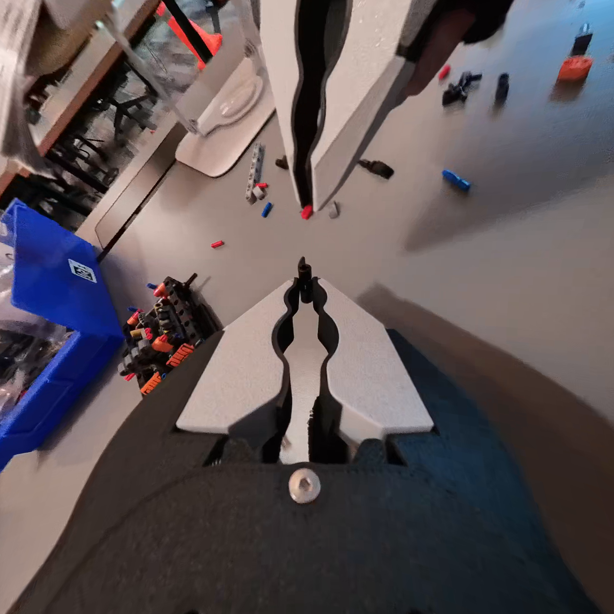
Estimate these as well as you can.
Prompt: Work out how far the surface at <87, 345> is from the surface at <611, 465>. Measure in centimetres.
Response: ~39.1 cm

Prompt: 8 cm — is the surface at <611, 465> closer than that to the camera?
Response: no

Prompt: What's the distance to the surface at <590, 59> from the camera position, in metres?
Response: ~0.161 m

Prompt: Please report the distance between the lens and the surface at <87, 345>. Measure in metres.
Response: ~0.266 m

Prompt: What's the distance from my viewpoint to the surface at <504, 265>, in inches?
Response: ~6.0 in

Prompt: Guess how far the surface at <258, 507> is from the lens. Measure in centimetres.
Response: ~4.6 cm

